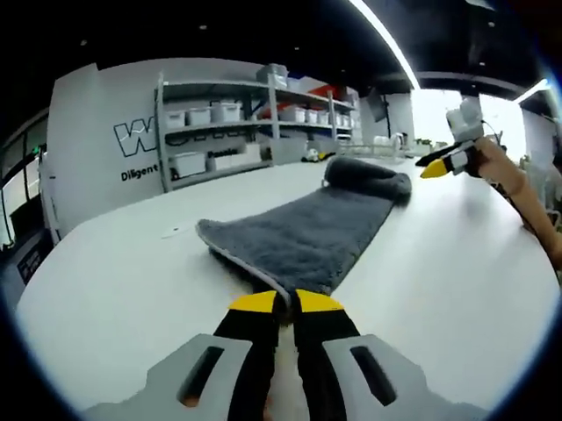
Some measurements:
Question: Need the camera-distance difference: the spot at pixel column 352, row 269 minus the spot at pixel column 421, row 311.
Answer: 6.4cm

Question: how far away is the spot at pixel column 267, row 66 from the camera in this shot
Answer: 222.6cm

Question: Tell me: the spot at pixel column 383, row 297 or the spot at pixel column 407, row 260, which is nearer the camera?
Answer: the spot at pixel column 383, row 297

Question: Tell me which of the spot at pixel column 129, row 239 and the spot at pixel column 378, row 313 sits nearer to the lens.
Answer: the spot at pixel column 378, row 313

